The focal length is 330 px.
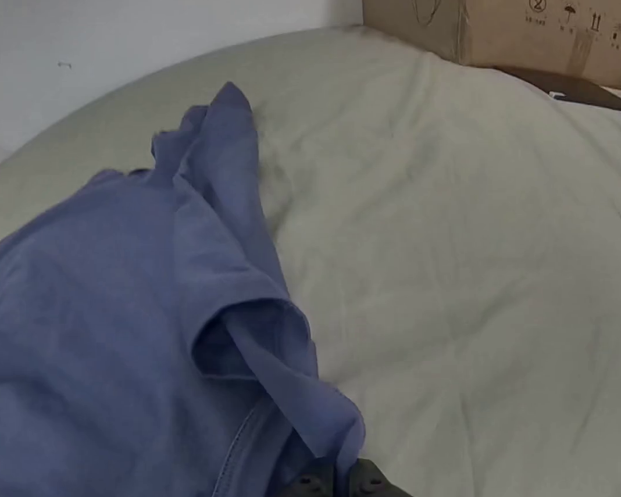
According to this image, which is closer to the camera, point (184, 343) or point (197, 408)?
point (197, 408)

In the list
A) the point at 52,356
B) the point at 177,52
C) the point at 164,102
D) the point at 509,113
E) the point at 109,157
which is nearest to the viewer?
the point at 52,356

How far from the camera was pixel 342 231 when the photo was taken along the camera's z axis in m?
0.204

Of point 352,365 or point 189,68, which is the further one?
point 189,68

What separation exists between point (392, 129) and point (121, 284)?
255 mm

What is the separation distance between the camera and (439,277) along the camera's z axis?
0.170 m

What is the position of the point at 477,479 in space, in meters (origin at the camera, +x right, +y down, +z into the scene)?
(0.066, 0.088, 0.096)

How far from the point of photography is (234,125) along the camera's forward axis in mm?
295

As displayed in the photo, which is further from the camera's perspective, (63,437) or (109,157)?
(109,157)

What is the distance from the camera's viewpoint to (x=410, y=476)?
4.02 inches

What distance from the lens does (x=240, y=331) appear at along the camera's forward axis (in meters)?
0.135

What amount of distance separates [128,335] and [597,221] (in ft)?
1.068

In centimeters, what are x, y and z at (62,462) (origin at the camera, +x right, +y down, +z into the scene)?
(-13.2, 9.8, 11.4)

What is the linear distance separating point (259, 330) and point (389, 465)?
0.080 metres

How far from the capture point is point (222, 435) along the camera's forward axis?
0.123 meters

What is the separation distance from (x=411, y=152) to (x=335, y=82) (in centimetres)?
22.2

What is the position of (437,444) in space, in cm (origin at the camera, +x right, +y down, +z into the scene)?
(5.1, 7.7, 11.0)

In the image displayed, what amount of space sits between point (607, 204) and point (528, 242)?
4.37 inches

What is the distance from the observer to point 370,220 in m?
0.208

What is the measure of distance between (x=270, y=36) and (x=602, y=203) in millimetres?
1010

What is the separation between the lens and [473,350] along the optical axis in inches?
5.39

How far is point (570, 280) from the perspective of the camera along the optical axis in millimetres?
156

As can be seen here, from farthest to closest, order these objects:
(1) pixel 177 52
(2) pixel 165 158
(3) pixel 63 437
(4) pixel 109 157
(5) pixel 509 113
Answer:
1. (1) pixel 177 52
2. (4) pixel 109 157
3. (5) pixel 509 113
4. (2) pixel 165 158
5. (3) pixel 63 437
